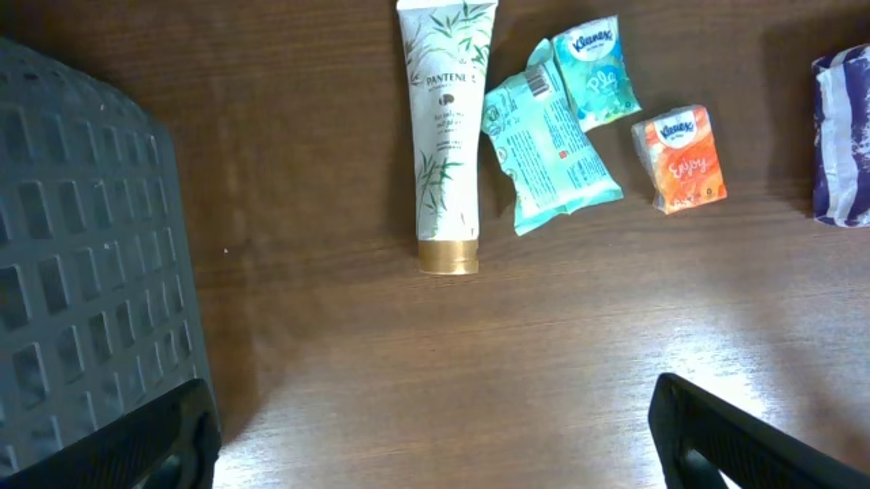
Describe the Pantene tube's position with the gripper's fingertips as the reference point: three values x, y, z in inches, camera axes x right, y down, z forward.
(0.3, -7.8, 9.1)
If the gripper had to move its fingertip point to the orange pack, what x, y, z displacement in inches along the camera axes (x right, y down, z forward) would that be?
(7.2, -4.4, 9.5)
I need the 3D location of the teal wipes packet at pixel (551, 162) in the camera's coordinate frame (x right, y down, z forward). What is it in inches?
(3.4, -2.4, 12.9)
